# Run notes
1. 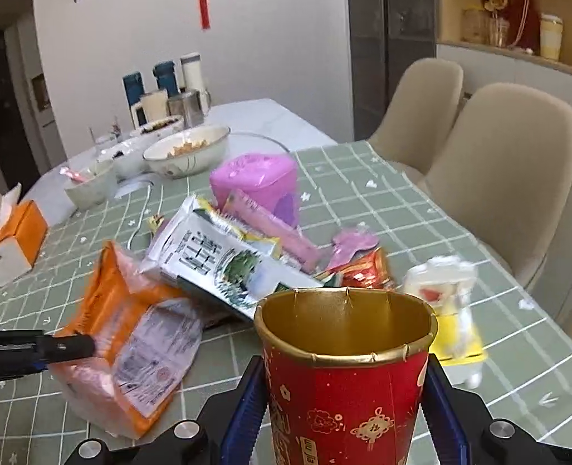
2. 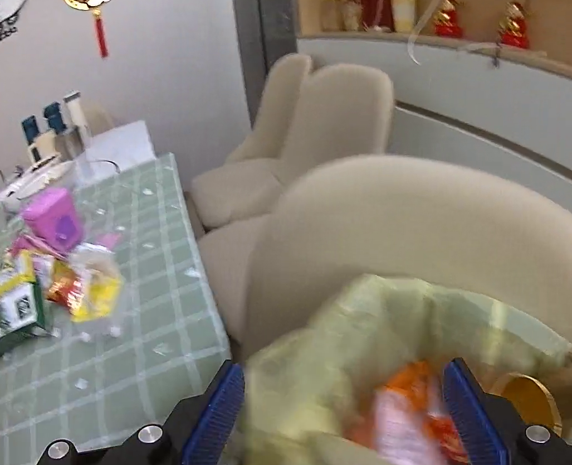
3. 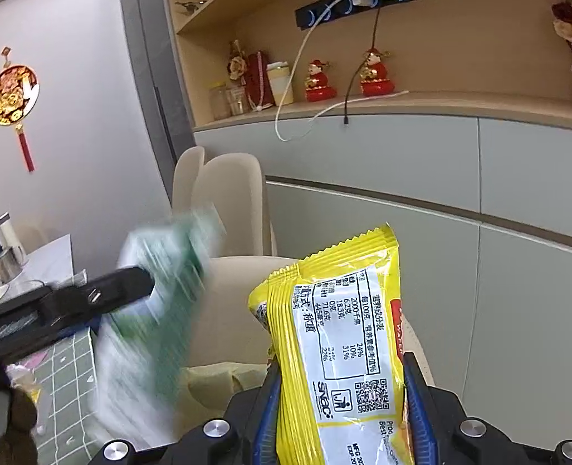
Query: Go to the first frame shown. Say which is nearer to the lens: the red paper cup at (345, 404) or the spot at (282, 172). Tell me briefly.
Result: The red paper cup at (345, 404) is nearer the lens.
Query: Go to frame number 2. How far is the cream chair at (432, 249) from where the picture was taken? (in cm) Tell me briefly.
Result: About 27.2 cm.
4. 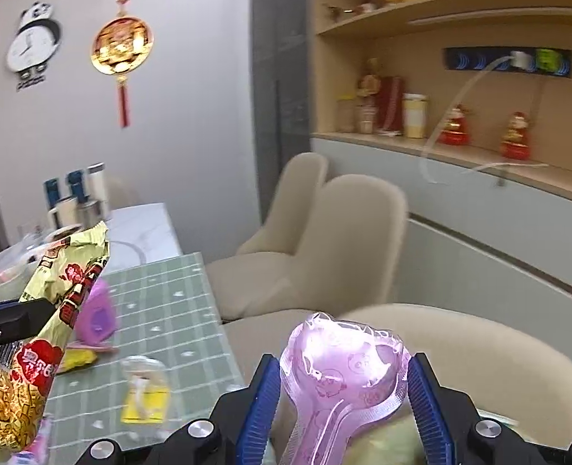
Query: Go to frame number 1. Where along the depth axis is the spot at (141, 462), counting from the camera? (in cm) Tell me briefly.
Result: Estimated at 6.7 cm.
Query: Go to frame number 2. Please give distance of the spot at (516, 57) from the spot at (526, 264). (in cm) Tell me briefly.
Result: Close to 53.6 cm.
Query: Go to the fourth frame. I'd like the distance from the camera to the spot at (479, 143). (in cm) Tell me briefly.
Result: Approximately 98.4 cm.
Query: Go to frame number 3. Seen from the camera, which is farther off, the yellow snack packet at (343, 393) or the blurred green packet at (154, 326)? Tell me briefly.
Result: the blurred green packet
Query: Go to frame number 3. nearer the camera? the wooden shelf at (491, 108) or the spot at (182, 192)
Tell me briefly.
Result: I'd say the wooden shelf at (491, 108).
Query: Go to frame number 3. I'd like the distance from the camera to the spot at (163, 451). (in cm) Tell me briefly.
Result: It's roughly 7.1 cm from the lens.
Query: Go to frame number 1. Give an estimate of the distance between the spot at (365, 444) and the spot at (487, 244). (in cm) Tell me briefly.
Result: I get 93.5 cm.
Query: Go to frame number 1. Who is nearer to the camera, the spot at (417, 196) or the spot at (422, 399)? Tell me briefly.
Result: The spot at (422, 399) is closer.
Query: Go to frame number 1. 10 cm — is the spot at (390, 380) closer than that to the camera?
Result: Yep
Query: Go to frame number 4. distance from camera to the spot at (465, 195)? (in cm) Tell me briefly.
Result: Approximately 77.3 cm.
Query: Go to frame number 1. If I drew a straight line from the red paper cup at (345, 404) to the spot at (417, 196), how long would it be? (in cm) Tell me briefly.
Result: Around 42.3 cm, point to point.
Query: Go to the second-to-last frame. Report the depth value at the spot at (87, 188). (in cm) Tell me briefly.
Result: The depth is 196.9 cm.
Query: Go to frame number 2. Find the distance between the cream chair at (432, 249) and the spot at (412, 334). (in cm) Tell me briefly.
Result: ~7.4 cm
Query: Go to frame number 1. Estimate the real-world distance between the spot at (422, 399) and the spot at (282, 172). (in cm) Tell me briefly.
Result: About 29.7 cm.
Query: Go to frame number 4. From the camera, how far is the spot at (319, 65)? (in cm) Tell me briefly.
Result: The camera is 135.7 cm from the spot at (319, 65).
